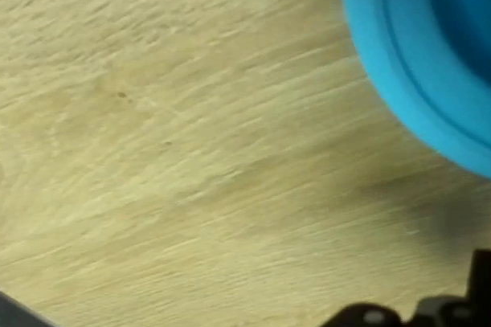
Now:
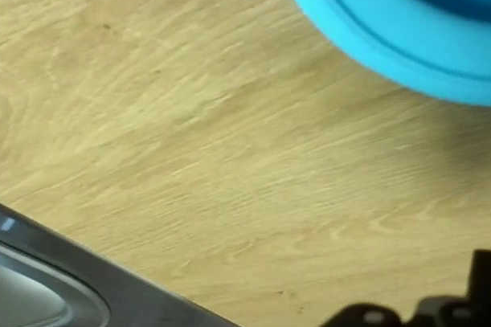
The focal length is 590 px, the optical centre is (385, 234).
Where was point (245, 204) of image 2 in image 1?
[239, 285]
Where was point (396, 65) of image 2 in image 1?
[456, 144]
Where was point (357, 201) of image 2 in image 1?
[358, 286]
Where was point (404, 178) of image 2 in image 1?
[411, 265]
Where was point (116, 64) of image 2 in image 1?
[125, 133]
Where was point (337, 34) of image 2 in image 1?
[400, 108]
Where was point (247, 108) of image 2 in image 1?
[256, 185]
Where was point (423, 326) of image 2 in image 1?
on the gripper
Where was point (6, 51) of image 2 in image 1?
[8, 114]
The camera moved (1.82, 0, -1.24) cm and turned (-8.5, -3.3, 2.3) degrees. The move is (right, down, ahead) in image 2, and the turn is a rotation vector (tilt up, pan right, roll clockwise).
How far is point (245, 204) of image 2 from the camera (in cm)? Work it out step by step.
In image 1: (239, 285)
Lens distortion: small
Corrected for the turn = (239, 285) rotated by (8.5, 3.3, -2.3) degrees = (275, 202)
Shift in x = 275 − 245 = 30 px
Pixels from centre = 275 − 385 = -110 px
Depth = (focal length × move right − pixels from centre × move ahead) ÷ shift = (590 × 1.82 − (-110) × (-1.24)) ÷ 30 = (1073.8 − 136.4) ÷ 30 = 937.4 ÷ 30 = 31.2 cm
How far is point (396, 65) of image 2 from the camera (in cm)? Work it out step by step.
In image 1: (456, 144)
Lens distortion: small
Corrected for the turn = (456, 144) rotated by (8.5, 3.3, -2.3) degrees = (488, 47)
Shift in x = 488 − 396 = 92 px
Pixels from centre = 488 − 385 = 103 px
Depth = (focal length × move right − pixels from centre × move ahead) ÷ shift = (590 × 1.82 − 103 × (-1.24)) ÷ 92 = (1073.8 − (-127.72)) ÷ 92 = 1201.52 ÷ 92 = 13.1 cm
